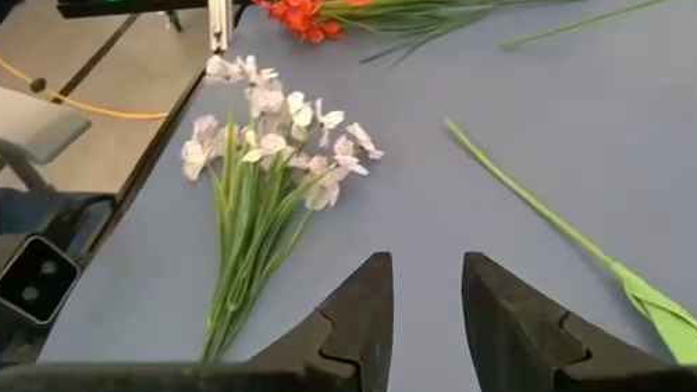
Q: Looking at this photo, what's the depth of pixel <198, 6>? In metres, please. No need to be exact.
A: around 0.6 meters
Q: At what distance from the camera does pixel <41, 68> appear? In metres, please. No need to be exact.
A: around 2.5 meters
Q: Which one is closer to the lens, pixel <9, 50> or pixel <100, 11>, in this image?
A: pixel <100, 11>
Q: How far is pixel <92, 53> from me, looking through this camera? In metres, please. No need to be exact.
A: around 2.5 meters
